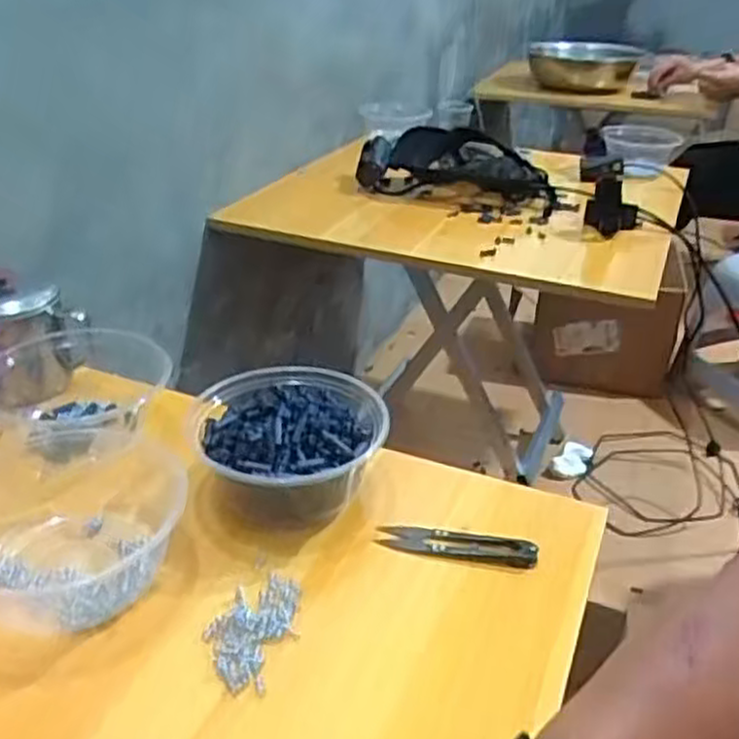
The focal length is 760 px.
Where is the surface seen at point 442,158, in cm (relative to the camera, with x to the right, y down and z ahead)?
(11.2, -32.2, 115.7)

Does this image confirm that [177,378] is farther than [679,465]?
No

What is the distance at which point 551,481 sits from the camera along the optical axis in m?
1.317

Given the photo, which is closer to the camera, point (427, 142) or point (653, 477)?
point (427, 142)

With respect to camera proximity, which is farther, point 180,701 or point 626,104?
point 626,104

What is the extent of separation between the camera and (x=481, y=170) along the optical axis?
113.6 centimetres

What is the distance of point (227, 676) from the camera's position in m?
0.406

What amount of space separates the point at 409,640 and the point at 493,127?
184.3 cm

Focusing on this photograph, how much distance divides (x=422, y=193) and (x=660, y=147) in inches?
14.77

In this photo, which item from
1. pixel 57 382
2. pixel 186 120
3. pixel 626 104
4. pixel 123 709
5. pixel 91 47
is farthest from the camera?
pixel 626 104

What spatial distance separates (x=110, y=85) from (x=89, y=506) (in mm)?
708

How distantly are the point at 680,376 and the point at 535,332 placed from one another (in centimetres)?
30.0

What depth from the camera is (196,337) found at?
3.432ft

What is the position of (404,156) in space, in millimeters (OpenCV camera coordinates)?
(53, -323, 1153)

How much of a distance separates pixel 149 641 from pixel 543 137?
1.952 m

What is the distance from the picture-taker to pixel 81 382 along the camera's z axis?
2.127ft

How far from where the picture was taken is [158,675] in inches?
16.04

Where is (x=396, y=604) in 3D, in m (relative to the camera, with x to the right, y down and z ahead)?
(0.016, 0.140, 0.455)

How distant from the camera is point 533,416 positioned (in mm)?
1482

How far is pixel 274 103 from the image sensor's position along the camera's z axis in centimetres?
114.4

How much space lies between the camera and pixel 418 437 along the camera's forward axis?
1.371 metres

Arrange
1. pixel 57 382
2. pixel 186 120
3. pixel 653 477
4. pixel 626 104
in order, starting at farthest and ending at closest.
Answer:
pixel 626 104
pixel 653 477
pixel 186 120
pixel 57 382

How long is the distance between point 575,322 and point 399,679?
113.3 centimetres
